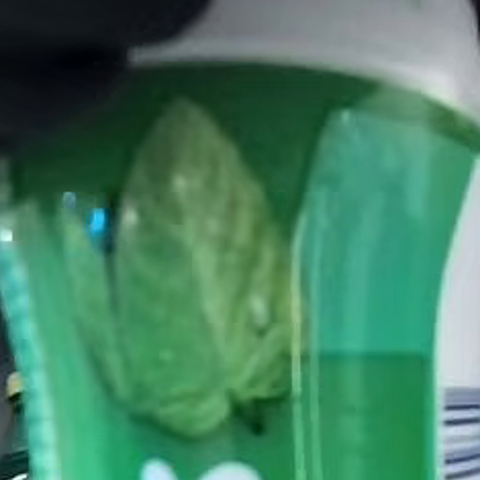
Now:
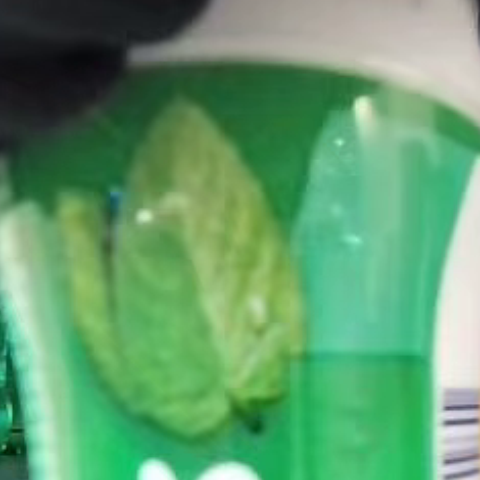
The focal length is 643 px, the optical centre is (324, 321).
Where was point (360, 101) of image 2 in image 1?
moved
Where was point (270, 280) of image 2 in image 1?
moved
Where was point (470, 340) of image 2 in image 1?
on the gripper
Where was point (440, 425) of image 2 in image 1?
on the gripper
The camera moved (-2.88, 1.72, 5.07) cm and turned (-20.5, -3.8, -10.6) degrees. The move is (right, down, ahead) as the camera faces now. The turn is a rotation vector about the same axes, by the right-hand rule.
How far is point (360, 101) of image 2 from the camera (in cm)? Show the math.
In image 1: it moved, so can't triangulate
Depth by eye ≈ 5.5 cm
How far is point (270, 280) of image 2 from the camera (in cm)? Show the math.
In image 1: it moved, so can't triangulate
Depth by eye ≈ 5.2 cm
